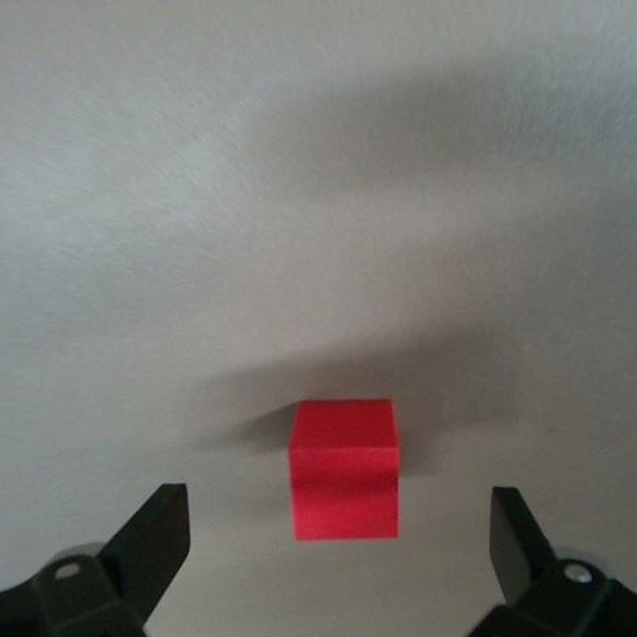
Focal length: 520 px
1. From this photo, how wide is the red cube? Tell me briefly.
The red cube has a width of 3.3 cm.
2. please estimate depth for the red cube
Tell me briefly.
Looking through the camera, the red cube is about 15.7 cm away.
